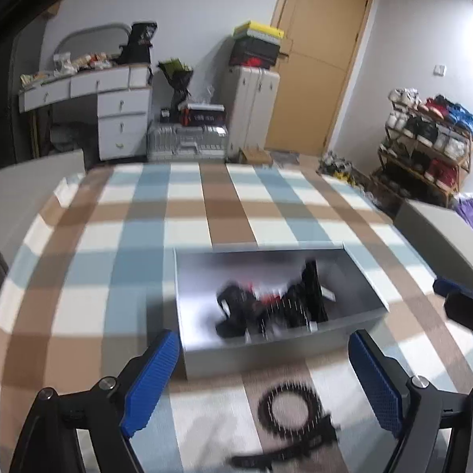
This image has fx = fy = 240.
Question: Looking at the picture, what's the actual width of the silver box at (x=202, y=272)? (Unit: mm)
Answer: Approximately 108 mm.

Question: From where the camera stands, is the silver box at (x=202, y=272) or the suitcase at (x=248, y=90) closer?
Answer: The silver box.

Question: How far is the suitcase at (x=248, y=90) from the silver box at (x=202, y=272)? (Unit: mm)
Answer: Approximately 1523 mm.

